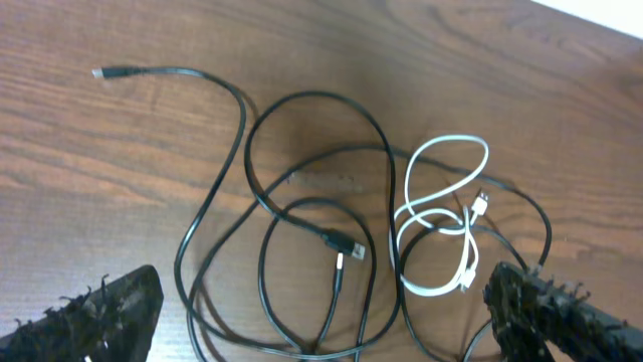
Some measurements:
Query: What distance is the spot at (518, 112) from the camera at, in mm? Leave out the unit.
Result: 409
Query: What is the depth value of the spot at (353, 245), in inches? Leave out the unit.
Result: 12.3
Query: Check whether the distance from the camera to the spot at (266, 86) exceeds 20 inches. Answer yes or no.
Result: no
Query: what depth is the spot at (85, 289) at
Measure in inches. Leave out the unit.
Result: 10.1
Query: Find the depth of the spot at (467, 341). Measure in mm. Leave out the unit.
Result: 331
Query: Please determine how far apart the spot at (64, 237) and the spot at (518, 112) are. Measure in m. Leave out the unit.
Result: 0.499
